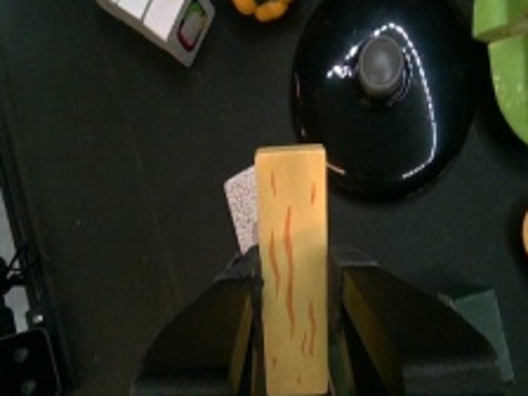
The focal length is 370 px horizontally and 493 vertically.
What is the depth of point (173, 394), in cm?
7.1
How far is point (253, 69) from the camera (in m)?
0.271
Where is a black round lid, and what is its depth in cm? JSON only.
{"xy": [383, 67], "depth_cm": 21.9}
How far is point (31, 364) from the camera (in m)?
0.267
